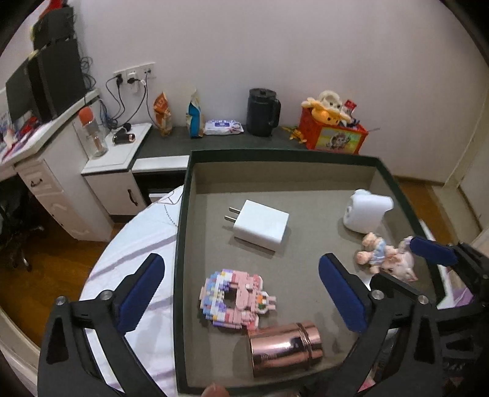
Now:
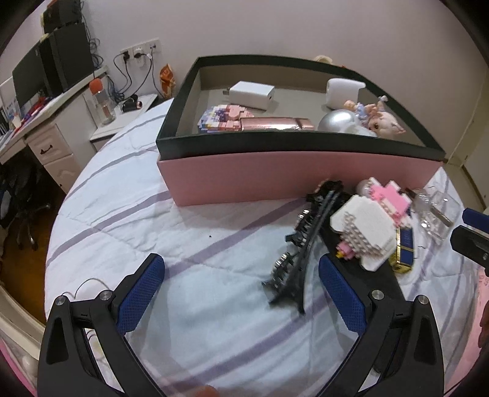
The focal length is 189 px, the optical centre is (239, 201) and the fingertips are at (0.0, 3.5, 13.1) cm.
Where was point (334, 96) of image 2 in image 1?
[356, 220]
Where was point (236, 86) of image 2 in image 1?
[241, 216]
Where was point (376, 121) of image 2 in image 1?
[392, 266]
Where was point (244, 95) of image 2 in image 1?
[251, 234]
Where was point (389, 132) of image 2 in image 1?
[401, 279]
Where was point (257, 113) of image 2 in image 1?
[267, 265]
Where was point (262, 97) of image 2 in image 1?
[274, 242]
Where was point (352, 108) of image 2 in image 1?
[372, 245]
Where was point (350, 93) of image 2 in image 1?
[373, 216]
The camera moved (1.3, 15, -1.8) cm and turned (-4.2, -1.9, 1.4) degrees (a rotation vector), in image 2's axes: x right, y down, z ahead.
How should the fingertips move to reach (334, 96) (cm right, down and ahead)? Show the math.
Match in image 1: (356, 220)
Lens distortion: too large to triangulate
Estimated depth: about 20.9 cm
Right of the camera: about 13.1 cm
Down from the camera: about -14.5 cm
From the fingertips = (right, down, depth) - fingertips = (13.1, -14.5, 20.9) - (0.0, 3.5, 13.1) = (13.1, -18.0, 7.8) cm
Between the fingers? no
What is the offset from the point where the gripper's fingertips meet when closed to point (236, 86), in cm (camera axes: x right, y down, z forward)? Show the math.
Match in image 1: (241, 216)
Lens distortion: too large to triangulate
Estimated depth: about 21.2 cm
Right of the camera: about -0.4 cm
Down from the camera: about -14.8 cm
From the fingertips = (right, down, depth) - fingertips = (-0.4, -14.8, 21.2) - (0.0, 3.5, 13.1) = (-0.4, -18.3, 8.1) cm
Between the fingers? no
